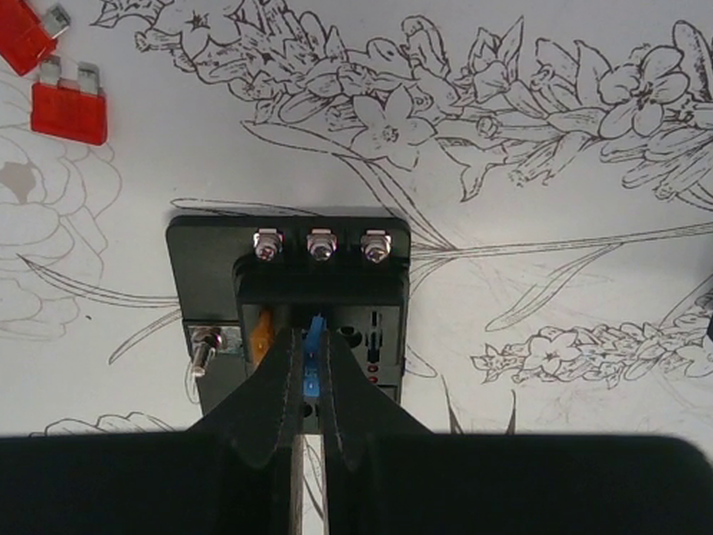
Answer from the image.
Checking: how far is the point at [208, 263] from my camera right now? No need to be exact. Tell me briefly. From the lens, the point at [208, 263] is about 16 centimeters away.
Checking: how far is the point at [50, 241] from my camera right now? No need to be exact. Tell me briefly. From the lens, the point at [50, 241] is about 17 centimeters away.
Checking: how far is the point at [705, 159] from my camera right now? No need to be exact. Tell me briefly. From the lens, the point at [705, 159] is about 15 centimeters away.
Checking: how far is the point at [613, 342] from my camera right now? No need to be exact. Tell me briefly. From the lens, the point at [613, 342] is about 19 centimeters away.
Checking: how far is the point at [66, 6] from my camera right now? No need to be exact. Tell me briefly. From the lens, the point at [66, 6] is about 13 centimeters away.
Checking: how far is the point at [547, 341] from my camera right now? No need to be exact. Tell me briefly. From the lens, the point at [547, 341] is about 19 centimeters away.
